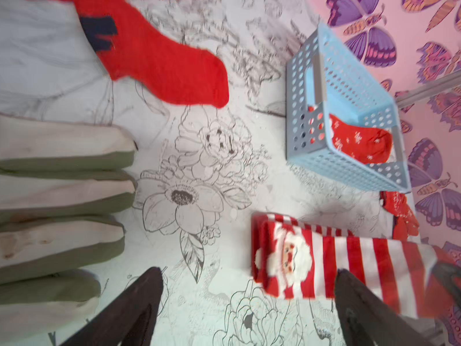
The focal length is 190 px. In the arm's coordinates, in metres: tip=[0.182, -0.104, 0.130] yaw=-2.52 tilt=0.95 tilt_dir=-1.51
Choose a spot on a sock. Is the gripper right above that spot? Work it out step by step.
Sock: pixel (181, 72)
Going straight down, the gripper lands at: (173, 255)
Gap right in the picture ≈ -0.015 m (as if seen from straight overhead; perspective puts the point's pixel right of the landing spot)
Gap up in the picture ≈ 0.190 m
Picture right, in the arm's axes = (cos(yaw), sin(yaw)) = (cos(-2.52), sin(-2.52)) = (-0.813, -0.582)
Picture up, in the arm's axes = (-sin(yaw), cos(yaw)) = (0.582, -0.813)
Move = gap right * picture right + gap up * picture up = -0.015 * (-0.813, -0.582) + 0.190 * (0.582, -0.813) = (0.123, -0.146) m
Target = tip + move = (0.182, -0.104) + (0.123, -0.146) = (0.305, -0.250) m
Length of the move = sqrt(0.123^2 + (-0.146)^2) = 0.191 m
Lined up (within 0.02 m)? 0.191 >= 0.02, so no
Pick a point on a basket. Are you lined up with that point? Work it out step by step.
Basket: pixel (340, 85)
Going straight down, the gripper lands at: (173, 255)
Gap right in the picture ≈ 0.299 m
Gap up in the picture ≈ 0.299 m
Picture right, in the arm's axes = (cos(yaw), sin(yaw)) = (cos(-2.52), sin(-2.52)) = (-0.813, -0.582)
Picture up, in the arm's axes = (-sin(yaw), cos(yaw)) = (0.582, -0.813)
Move = gap right * picture right + gap up * picture up = 0.299 * (-0.813, -0.582) + 0.299 * (0.582, -0.813) = (-0.069, -0.417) m
Target = tip + move = (0.182, -0.104) + (-0.069, -0.417) = (0.113, -0.521) m
Length of the move = sqrt((-0.069)^2 + (-0.417)^2) = 0.423 m
Lined up (within 0.02 m)? 0.423 >= 0.02, so no
